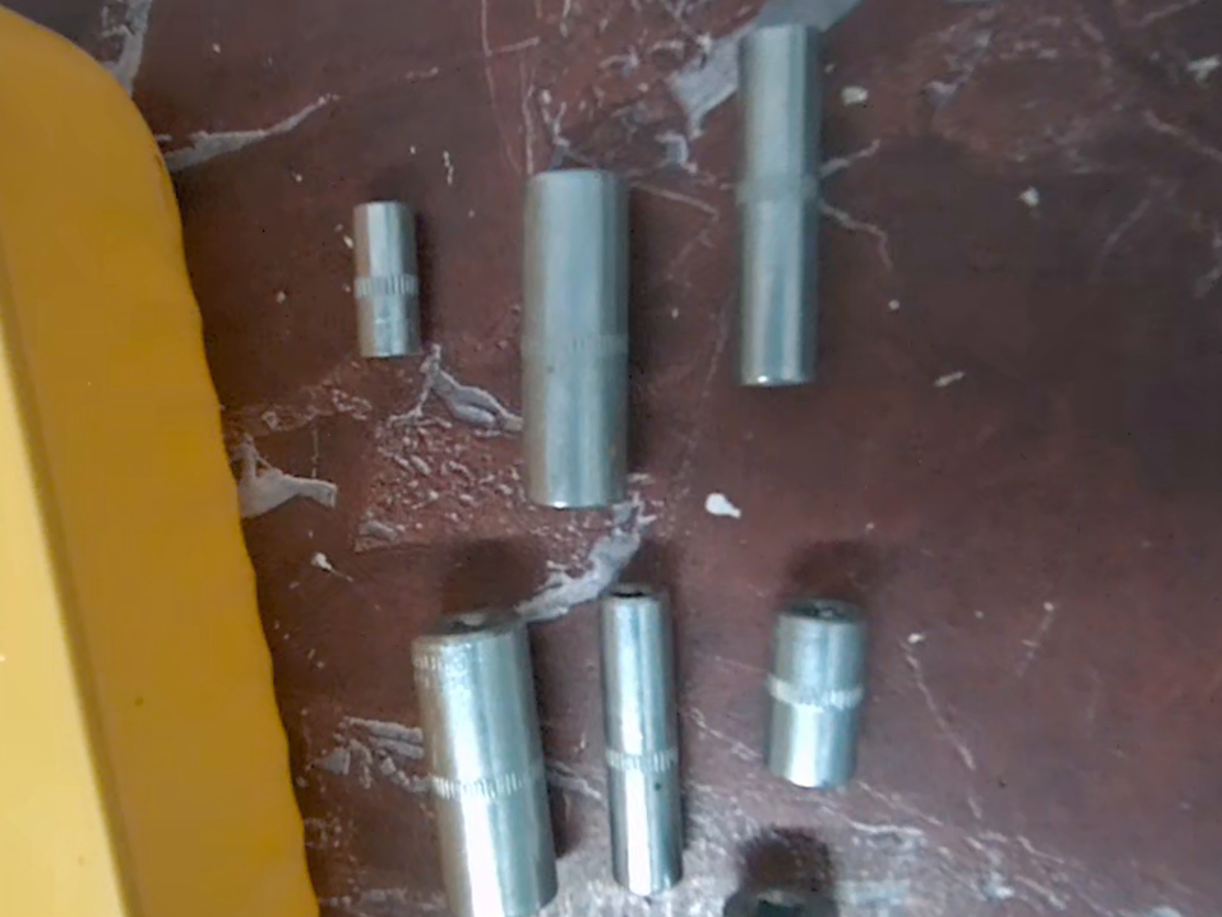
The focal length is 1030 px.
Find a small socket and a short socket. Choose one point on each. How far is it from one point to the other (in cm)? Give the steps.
Small socket: at (386, 252), depth ≈ 17.3 cm
Short socket: at (477, 656), depth ≈ 16.8 cm
Offset in the image plane ≈ 6.5 cm
Depth offset = 17.3 − 16.8 = 0.5 cm
Distance = √(offset in the image plane² + depth offset²) = √(6.5² + 0.5²) = 6.5 cm
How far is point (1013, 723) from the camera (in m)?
0.156
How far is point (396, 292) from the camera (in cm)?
17.4
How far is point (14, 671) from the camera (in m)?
0.224
